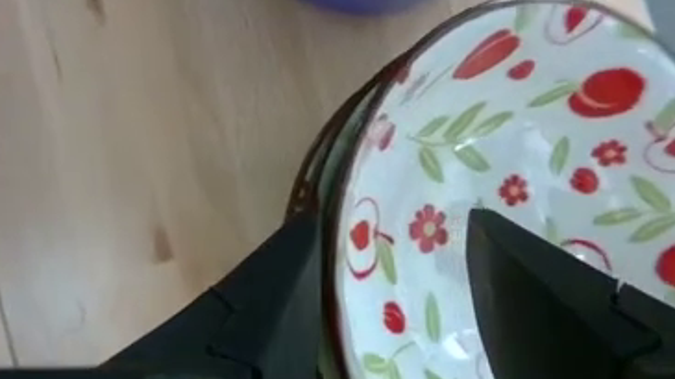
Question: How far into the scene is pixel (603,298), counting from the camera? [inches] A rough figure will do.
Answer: 3

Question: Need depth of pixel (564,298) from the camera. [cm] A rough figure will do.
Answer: 7

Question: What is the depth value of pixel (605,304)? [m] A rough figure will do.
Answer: 0.07

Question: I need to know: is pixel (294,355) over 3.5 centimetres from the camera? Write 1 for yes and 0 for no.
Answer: 1

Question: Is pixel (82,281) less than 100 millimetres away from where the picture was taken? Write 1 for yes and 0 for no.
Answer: 0

